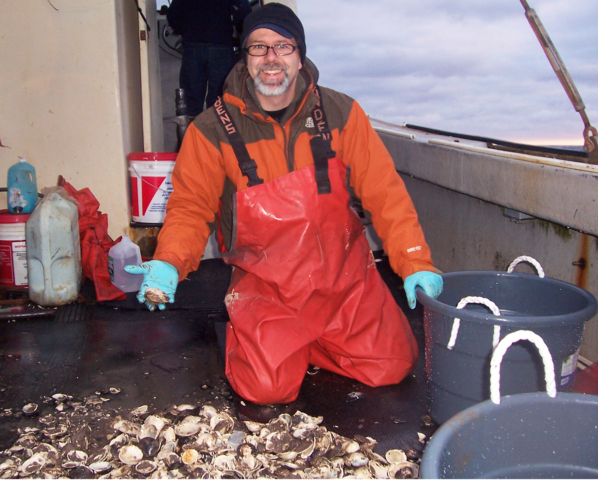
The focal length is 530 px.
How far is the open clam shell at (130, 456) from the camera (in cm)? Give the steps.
Edges: (118, 455), (143, 455)
Physical span ≈ 7.8 cm
Span in the image = 143 − 118 = 25 px
Depth = focal length × physical span / span in the image = 530 × 7.8 / 25 = 165.4 cm
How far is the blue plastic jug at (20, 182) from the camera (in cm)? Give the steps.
Edges: (22, 157), (22, 213)
Physical span ≈ 34.0 cm
Span in the image = 213 − 157 = 56 px
Depth = focal length × physical span / span in the image = 530 × 34.0 / 56 = 321.8 cm
